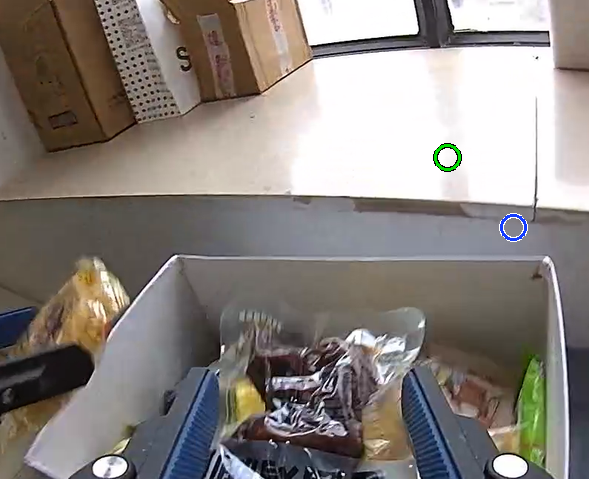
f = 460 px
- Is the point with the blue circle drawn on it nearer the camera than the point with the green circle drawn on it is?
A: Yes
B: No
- A
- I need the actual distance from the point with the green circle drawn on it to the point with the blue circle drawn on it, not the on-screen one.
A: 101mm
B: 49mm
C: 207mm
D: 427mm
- A
